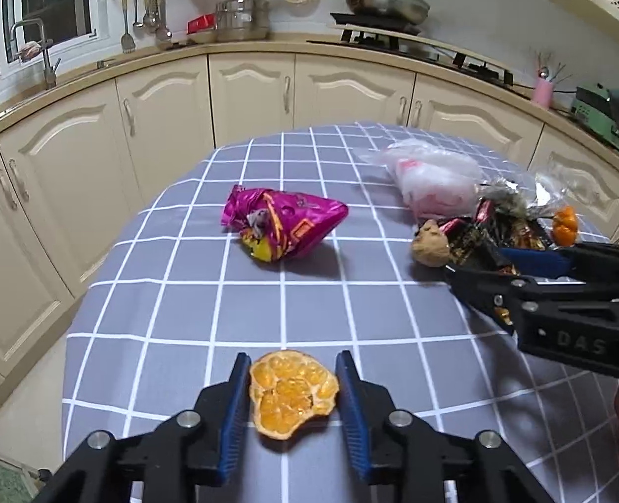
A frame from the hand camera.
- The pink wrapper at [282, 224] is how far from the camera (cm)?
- It's about 16.1 centimetres away.
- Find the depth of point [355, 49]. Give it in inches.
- Roughly 30.9 inches.
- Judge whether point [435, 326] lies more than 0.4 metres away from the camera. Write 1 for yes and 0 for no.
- 0
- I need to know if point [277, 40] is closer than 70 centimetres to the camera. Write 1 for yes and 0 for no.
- 0
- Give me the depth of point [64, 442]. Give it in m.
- Maybe 0.081 metres.
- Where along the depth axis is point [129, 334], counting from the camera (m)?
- 0.130 metres, roughly.
